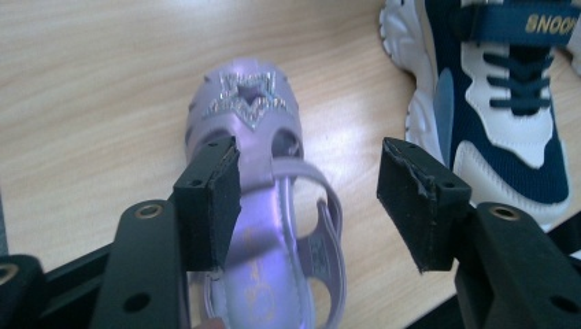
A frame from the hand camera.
For this photo, is pixel [496, 232] or pixel [541, 102] closer to the camera?
Options: pixel [541, 102] | pixel [496, 232]
pixel [496, 232]
Are the camera and pixel [436, 136] separated by more than 280 mm?
Options: Yes | No
No
What distance is pixel [569, 228] from the camera at?
Options: 100 mm | 149 mm | 333 mm | 223 mm
223 mm
How far away from the viewer does pixel [311, 87] sit?
Options: 232 mm | 862 mm | 447 mm | 120 mm
232 mm
Could you estimate how far pixel [345, 148] is from the camera?
Options: 214 mm | 146 mm | 100 mm
214 mm
What is the direct line distance between pixel [569, 228] and pixel [311, 87]?
Options: 223 mm | 130 mm | 76 mm
223 mm
What's the distance from my viewpoint to pixel [367, 136]?
Options: 1523 mm | 420 mm | 221 mm | 800 mm
221 mm
How far from pixel [496, 232] is pixel [367, 136]?
Options: 87 mm | 160 mm
160 mm
